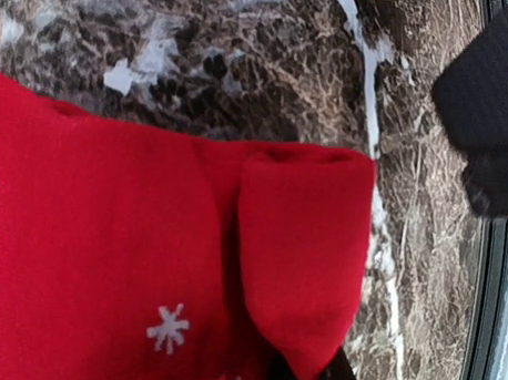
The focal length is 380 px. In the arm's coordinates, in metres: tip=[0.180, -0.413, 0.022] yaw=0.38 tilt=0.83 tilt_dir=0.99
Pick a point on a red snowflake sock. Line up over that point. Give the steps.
Red snowflake sock: at (141, 264)
Going straight down, the gripper lands at: (292, 345)
Gap right in the image ≈ -0.042 m
Gap up in the image ≈ 0.033 m
Image right, in the arm's axes = (cos(yaw), sin(yaw)) = (cos(0.38), sin(0.38)) = (0.929, 0.371)
Image up, in the arm's axes = (-sin(yaw), cos(yaw)) = (-0.371, 0.929)
Move = gap right × image right + gap up × image up = -0.042 × (0.929, 0.371) + 0.033 × (-0.371, 0.929) = (-0.051, 0.015) m
New position = tip + move = (0.180, -0.413) + (-0.051, 0.015) = (0.129, -0.398) m
Distance to move = √((-0.051)² + 0.015²) = 0.053 m
Lined up to begin with (within 0.02 m)? 0.053 ≥ 0.02, so no
